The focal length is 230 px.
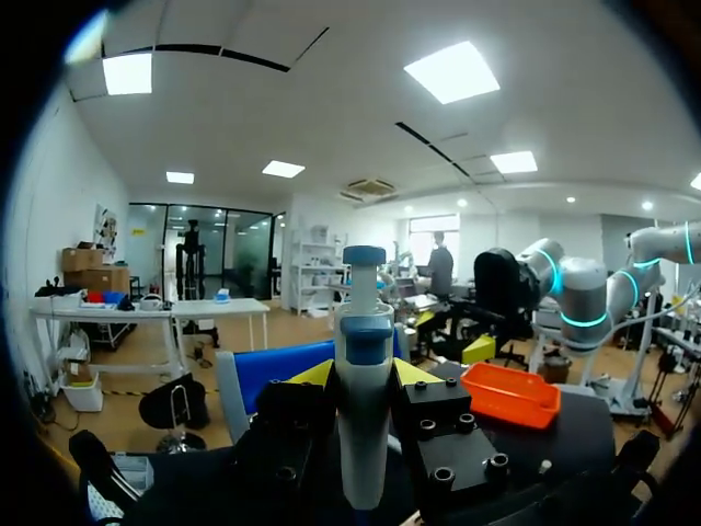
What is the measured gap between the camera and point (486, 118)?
5.539 ft

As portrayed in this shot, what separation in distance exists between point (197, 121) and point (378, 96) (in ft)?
6.528

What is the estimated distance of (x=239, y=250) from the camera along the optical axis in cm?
518.0

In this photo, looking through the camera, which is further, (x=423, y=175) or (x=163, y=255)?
(x=163, y=255)

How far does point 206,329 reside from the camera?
242.5 cm

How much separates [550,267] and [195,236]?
3195 millimetres

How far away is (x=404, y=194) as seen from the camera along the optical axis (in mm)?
4643

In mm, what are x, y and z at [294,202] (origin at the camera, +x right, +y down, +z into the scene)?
(-1452, -1549, 4694)

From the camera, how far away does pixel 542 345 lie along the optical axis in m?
1.374

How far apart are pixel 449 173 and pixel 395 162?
3.007 ft

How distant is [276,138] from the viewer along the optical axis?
94.73 inches

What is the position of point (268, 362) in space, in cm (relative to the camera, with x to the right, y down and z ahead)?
(-10.6, 10.0, 23.8)

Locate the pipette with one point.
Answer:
(364, 449)

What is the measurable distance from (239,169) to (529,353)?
523.5 centimetres

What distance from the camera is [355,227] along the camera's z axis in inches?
223.64

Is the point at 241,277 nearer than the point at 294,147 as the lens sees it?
No

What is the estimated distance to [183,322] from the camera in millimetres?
2346

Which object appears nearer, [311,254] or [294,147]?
[294,147]
